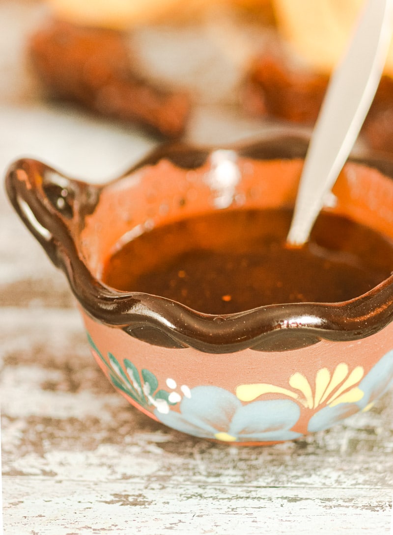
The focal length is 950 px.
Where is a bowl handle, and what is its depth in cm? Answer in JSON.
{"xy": [49, 204], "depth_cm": 28.0}
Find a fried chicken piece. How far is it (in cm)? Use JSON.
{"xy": [104, 77], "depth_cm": 48.4}
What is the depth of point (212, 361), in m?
0.244
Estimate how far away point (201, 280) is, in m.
0.299
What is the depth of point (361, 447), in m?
0.281
